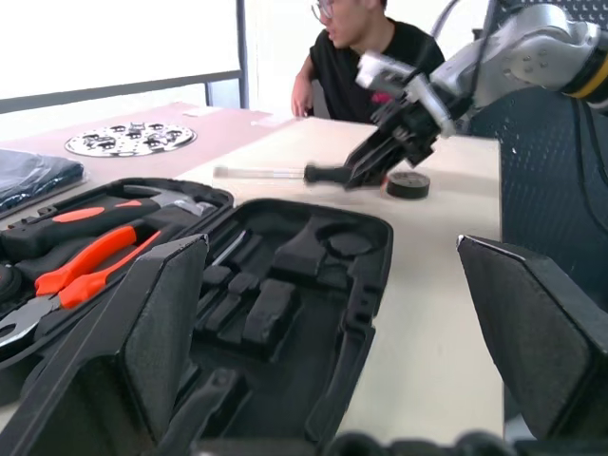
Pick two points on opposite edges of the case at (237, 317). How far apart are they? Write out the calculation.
True size ≈ 17.9 cm
Edges: (47, 316), (373, 319)
Size in the image = √((373 − 47)² + (319 − 316)²) = 326 px
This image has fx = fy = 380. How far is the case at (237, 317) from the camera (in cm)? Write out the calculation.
Distance from the camera = focal length × true size / size in the image = 380 × 17.9 / 326 = 20.9 cm
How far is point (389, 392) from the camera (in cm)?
18.9
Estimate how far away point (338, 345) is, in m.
0.207
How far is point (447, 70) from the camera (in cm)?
32.8
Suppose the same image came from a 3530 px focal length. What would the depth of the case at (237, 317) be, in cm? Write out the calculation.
Distance from the camera = focal length × true size / size in the image = 3530 × 17.9 / 326 = 193.8 cm
